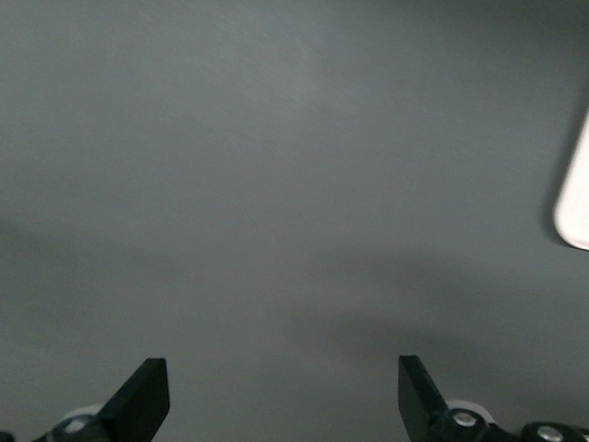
Out of the spot at pixel <146, 423> and the spot at pixel <488, 49>, which one is the farther away?
Answer: the spot at pixel <488, 49>
Out of the spot at pixel <298, 252> and the spot at pixel <495, 441>, which one is the farther away?
Answer: the spot at pixel <298, 252>
Out of the spot at pixel <451, 430> and the spot at pixel <184, 109>, which one is the farther away?
Answer: the spot at pixel <184, 109>
